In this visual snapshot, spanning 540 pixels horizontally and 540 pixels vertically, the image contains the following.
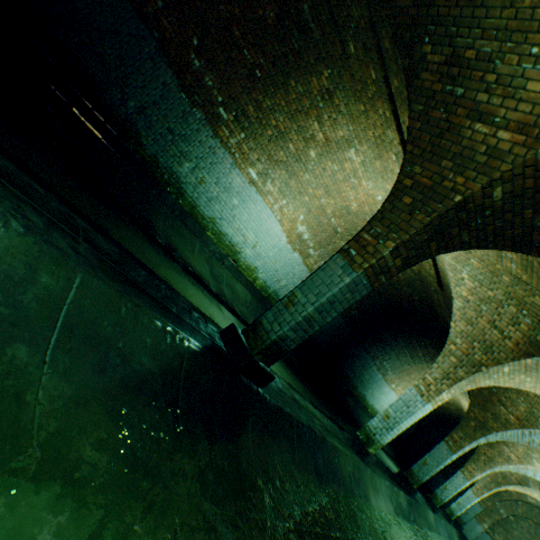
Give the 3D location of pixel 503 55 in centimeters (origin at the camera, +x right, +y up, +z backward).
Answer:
(229, 212, -342)

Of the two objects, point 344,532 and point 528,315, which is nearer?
point 344,532

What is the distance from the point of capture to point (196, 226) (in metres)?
8.63

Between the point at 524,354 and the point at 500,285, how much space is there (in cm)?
133

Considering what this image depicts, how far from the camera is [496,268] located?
6816 mm

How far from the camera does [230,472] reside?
3.28 meters

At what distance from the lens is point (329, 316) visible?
178 inches

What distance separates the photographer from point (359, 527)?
5694 millimetres

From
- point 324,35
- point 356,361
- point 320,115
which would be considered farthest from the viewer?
point 356,361

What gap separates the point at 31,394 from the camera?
1928 mm

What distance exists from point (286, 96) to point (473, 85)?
4353 millimetres

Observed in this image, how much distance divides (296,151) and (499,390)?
908cm

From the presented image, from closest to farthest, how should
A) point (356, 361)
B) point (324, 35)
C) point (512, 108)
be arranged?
point (512, 108) < point (324, 35) < point (356, 361)

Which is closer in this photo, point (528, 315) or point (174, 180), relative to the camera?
point (528, 315)

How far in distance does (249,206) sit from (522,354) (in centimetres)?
653

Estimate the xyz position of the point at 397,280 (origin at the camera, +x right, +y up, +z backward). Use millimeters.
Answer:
(4239, -311, -12072)

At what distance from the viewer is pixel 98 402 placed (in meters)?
2.31

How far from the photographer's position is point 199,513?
8.69ft

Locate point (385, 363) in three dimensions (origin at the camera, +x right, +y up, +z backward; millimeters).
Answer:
(5431, -4325, -17206)

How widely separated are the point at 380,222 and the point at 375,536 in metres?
5.29

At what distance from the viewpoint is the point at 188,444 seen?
295 cm

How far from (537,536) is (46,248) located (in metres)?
28.0

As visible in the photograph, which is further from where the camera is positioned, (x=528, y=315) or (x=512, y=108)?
(x=528, y=315)
